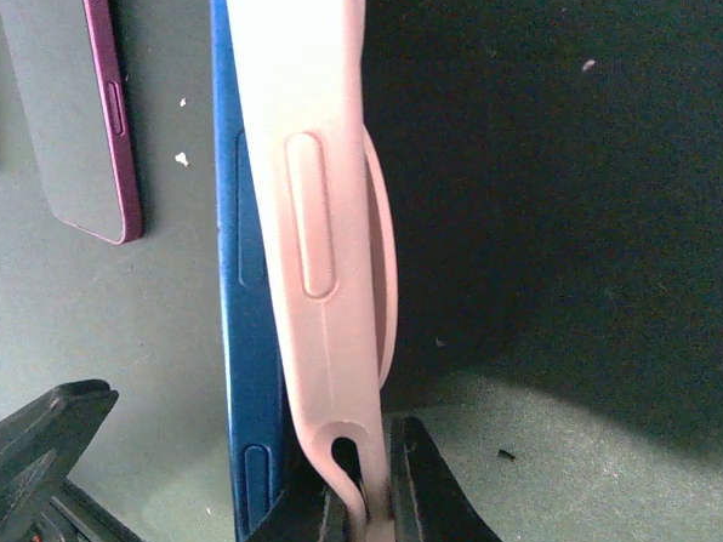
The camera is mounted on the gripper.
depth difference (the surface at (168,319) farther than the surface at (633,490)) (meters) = 0.094
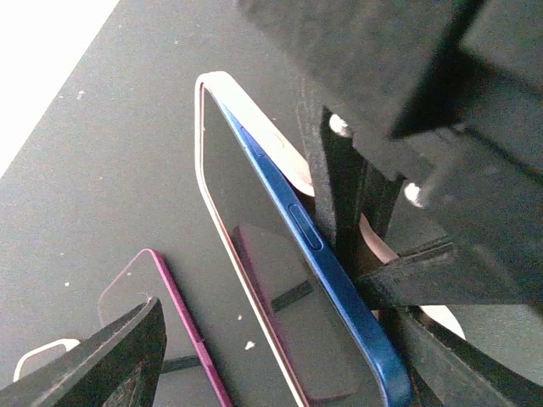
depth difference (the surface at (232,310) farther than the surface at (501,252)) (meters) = 0.169
